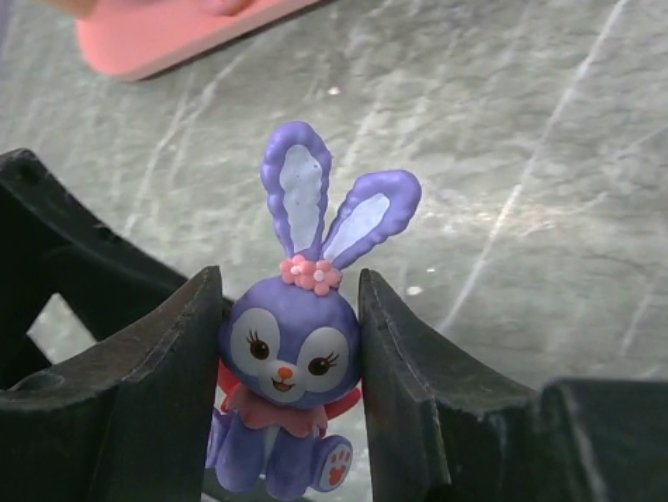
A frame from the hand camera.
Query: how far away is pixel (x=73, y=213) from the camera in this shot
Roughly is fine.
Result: It's roughly 18 centimetres from the lens.
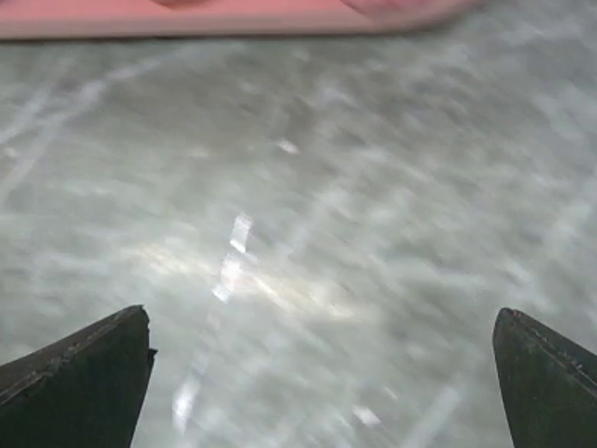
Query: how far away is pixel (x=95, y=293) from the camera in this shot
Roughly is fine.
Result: It's roughly 32 centimetres from the lens.
